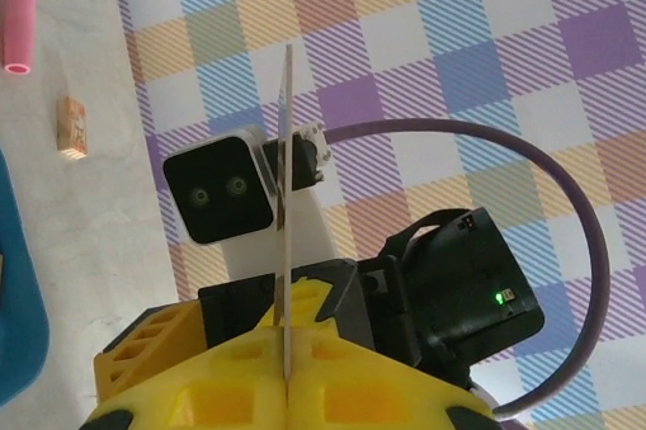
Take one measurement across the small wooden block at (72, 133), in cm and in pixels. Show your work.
True span ≈ 6.5 cm
Endpoints: (72, 98), (72, 157)
Apparent span = 157 - 98 = 59 px
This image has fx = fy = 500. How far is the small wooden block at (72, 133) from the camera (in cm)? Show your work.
Depth = focal length × true span / apparent span = 500 × 6.5 / 59 = 55.1 cm
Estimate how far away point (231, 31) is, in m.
0.785
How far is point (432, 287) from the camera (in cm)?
24.4
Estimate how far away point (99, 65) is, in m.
0.638
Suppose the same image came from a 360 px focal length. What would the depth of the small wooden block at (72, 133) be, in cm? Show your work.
Depth = focal length × true span / apparent span = 360 × 6.5 / 59 = 39.7 cm
